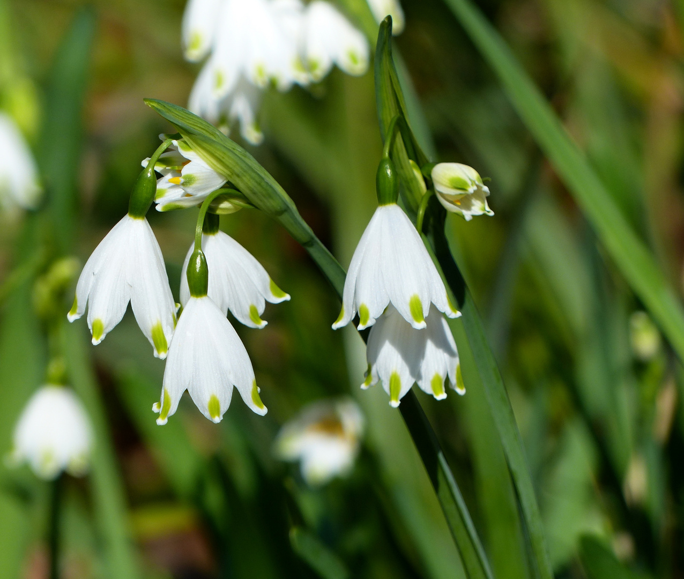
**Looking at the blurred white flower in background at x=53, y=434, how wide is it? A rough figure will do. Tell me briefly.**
About 18 mm.

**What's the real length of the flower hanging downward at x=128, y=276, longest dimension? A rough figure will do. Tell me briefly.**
I'd guess 28 mm.

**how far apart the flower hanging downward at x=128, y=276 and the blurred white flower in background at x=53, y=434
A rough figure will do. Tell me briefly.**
101 mm or so.

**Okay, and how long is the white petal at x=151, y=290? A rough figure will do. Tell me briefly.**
20 mm end to end.

